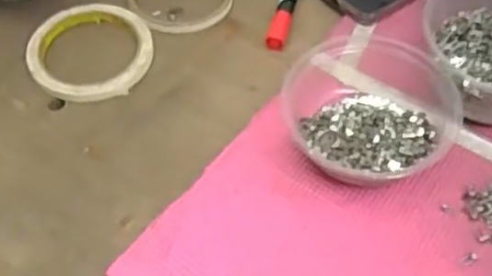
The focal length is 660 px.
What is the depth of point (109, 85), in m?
0.52
